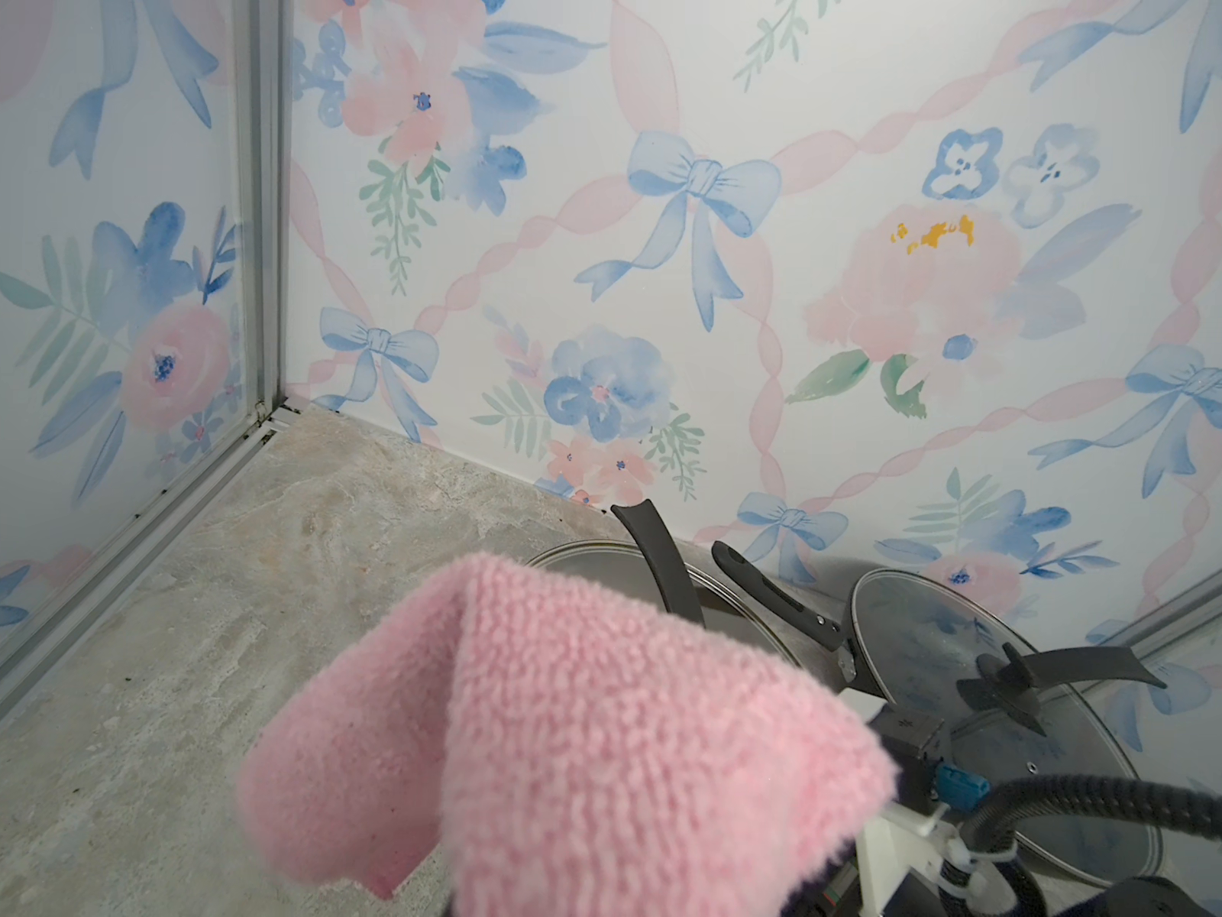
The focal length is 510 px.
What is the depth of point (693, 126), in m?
0.464
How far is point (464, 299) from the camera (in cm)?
57.3
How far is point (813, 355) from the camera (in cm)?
56.8
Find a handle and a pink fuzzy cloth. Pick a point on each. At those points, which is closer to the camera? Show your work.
Handle: pixel (738, 568), depth ≈ 50.0 cm
Pink fuzzy cloth: pixel (626, 769), depth ≈ 5.4 cm
Comparison: 5.4 < 50.0
Answer: pink fuzzy cloth
